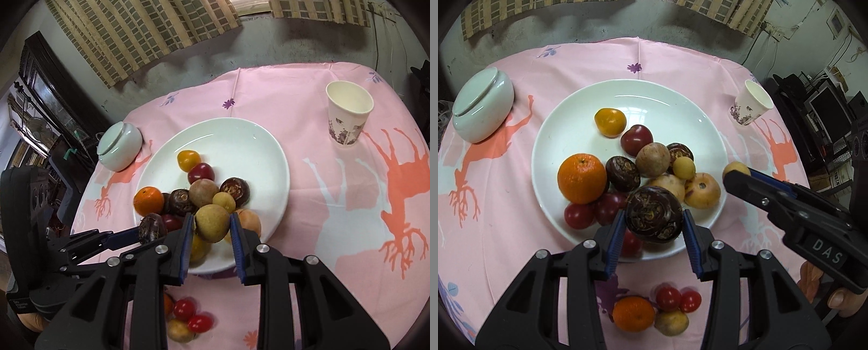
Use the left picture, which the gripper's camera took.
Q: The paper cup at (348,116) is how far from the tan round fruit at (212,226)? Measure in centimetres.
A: 19.8
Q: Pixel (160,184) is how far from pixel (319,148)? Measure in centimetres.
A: 28.1
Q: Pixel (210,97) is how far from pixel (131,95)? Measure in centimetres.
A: 94.6
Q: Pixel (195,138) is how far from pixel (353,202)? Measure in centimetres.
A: 28.4
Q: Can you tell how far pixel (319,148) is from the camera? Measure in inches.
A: 8.3
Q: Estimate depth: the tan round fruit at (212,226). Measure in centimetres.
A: 11.2
